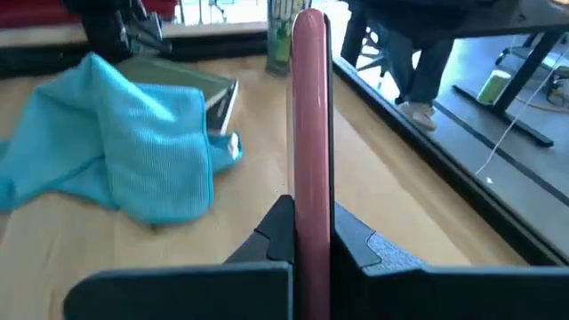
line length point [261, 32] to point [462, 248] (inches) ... 20.4
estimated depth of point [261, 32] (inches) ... 23.3
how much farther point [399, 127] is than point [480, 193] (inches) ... 3.6
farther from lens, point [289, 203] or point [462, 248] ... point [462, 248]
